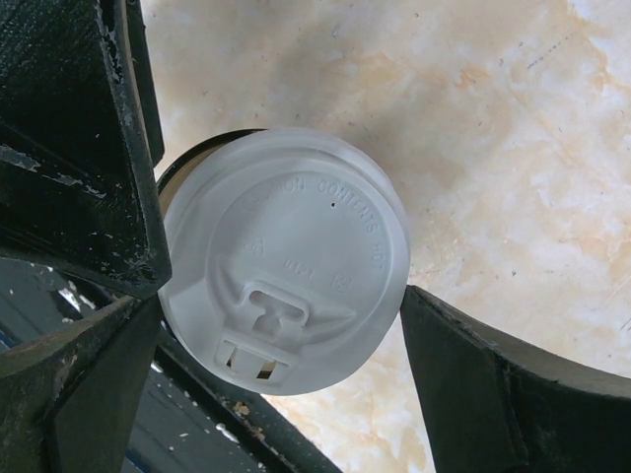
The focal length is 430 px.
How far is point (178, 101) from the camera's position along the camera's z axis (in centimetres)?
23.0

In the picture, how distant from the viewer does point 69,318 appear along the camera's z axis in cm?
25.7

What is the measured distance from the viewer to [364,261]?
135 mm

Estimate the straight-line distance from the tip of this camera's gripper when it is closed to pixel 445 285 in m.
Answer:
0.123

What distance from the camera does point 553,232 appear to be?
229mm

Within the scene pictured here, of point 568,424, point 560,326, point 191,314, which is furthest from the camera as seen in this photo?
point 560,326

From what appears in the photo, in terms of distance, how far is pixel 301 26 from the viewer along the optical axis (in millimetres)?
219

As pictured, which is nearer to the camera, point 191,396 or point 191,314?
point 191,314

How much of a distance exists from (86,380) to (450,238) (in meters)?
0.191

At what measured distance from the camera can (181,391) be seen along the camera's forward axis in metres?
0.261

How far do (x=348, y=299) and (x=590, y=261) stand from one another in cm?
16.4

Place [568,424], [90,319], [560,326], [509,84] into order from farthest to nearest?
[560,326] → [509,84] → [90,319] → [568,424]

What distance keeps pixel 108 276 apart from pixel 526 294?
0.214 meters

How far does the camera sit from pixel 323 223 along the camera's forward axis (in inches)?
5.16

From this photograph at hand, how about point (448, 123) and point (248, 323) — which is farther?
point (448, 123)

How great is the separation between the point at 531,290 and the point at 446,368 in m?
0.151

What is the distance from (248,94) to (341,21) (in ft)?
0.196

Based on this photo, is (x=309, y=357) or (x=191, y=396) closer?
(x=309, y=357)

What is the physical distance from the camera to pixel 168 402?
26.3 centimetres

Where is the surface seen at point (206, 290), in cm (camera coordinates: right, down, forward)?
(-3.4, 1.7, 13.1)

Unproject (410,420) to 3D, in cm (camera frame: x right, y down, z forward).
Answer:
(5.6, 10.9, 25.5)

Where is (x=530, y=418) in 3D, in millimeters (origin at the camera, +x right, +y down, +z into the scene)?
(36, 31, 73)

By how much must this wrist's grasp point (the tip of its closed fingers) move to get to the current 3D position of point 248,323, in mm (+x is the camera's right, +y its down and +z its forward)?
(-9, 6, -15)

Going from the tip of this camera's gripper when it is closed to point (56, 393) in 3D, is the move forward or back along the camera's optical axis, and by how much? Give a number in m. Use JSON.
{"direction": "back", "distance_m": 0.069}

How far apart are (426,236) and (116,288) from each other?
0.170 meters

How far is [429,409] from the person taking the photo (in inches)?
4.81

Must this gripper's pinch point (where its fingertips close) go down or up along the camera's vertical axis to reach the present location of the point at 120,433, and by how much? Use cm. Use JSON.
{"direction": "down", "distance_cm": 3.2}
